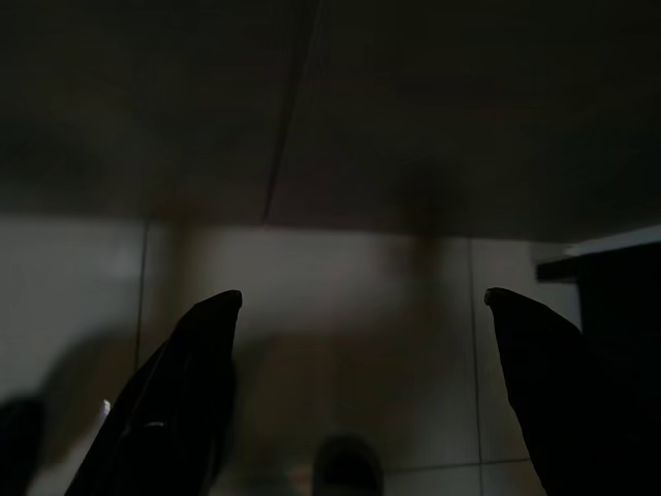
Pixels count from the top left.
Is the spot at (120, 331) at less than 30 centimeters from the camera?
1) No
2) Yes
1
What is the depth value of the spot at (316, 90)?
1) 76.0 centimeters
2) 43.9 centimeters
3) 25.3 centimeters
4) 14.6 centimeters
3
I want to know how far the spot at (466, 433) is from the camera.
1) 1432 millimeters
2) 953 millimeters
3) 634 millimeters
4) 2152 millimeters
3
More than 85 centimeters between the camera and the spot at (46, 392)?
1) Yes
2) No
2
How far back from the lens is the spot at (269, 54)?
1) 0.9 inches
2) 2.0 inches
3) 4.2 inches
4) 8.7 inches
4
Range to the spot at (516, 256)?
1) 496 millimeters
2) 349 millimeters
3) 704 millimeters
3
